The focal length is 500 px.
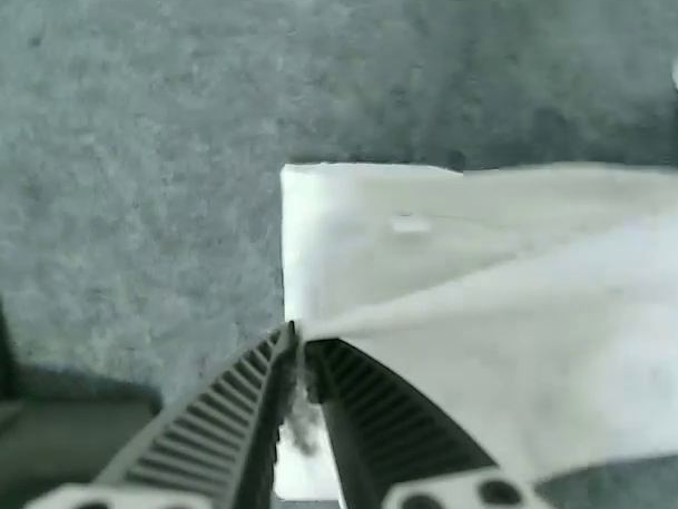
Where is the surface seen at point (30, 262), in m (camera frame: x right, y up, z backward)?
(-0.132, -0.003, -0.216)

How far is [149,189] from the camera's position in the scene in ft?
0.704

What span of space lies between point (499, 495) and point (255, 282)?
6.00 inches

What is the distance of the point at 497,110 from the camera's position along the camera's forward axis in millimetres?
212

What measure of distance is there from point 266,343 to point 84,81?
0.163 metres

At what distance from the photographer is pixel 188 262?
214 mm

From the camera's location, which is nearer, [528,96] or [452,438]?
[452,438]

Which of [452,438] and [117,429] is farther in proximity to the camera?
[117,429]

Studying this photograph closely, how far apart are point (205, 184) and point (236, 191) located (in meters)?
0.014

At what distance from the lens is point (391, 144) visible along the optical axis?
21.3 cm

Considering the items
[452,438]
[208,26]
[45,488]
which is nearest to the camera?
[452,438]

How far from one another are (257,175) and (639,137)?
0.160 metres

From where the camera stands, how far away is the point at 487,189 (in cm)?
19.3

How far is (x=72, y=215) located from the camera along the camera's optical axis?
0.707 ft

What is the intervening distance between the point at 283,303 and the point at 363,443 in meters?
0.126

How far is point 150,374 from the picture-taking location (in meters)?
0.214

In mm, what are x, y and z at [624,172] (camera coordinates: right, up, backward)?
(114, 33, -203)

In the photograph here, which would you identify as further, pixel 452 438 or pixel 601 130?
pixel 601 130

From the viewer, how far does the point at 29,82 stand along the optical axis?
8.52 inches

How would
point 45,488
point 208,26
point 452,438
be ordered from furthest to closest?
1. point 208,26
2. point 45,488
3. point 452,438

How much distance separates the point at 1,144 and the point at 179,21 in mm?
93

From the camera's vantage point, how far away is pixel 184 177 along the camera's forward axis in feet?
0.703

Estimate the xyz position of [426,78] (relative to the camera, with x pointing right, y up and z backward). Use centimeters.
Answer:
(3.7, 7.4, -21.3)
